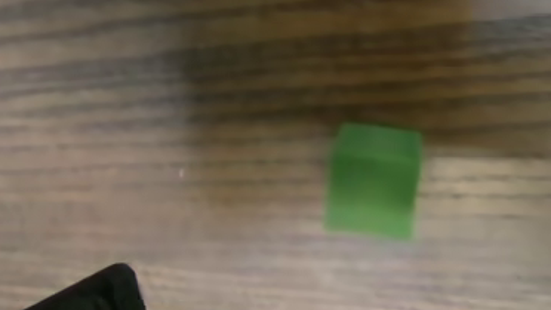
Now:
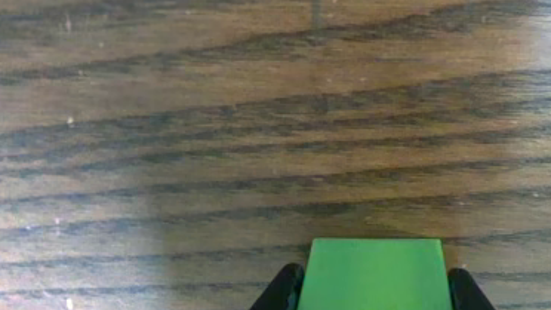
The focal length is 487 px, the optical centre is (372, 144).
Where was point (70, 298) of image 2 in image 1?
[183, 169]
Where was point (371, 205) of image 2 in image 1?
[383, 105]
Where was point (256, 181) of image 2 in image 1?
[313, 88]
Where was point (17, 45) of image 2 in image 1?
out of view
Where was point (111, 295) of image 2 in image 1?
[211, 167]
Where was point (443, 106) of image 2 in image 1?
[428, 42]
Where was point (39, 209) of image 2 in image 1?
[173, 105]
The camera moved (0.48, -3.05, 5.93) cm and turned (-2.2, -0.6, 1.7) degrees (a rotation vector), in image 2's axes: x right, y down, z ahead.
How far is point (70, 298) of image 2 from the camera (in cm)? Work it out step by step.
Match in image 1: (183, 169)
Lens distortion: small
Without the rotation = (183, 169) rotated by (2.2, 0.6, -1.7) degrees = (190, 156)
Disparity in y = 156 - 298 = -142 px
Pixels from centre = 156 - 144 = 12 px
Depth = (focal length * move down - pixels from centre * move ahead) / disparity = (487 * (-3.05) - 12 * 5.93) / (-142) = (-1485.35 - 71.16) / (-142) = -1556.51 / (-142) = 11.0 cm
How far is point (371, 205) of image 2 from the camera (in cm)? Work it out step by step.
Match in image 1: (383, 105)
Lens distortion: small
Without the rotation = (383, 105) rotated by (2.2, 0.6, -1.7) degrees = (387, 86)
Disparity in y = 86 - 205 = -119 px
Pixels from centre = 86 - 144 = -58 px
Depth = (focal length * move down - pixels from centre * move ahead) / disparity = (487 * (-3.05) - (-58) * 5.93) / (-119) = (-1485.35 - (-343.94)) / (-119) = -1141.41 / (-119) = 9.6 cm
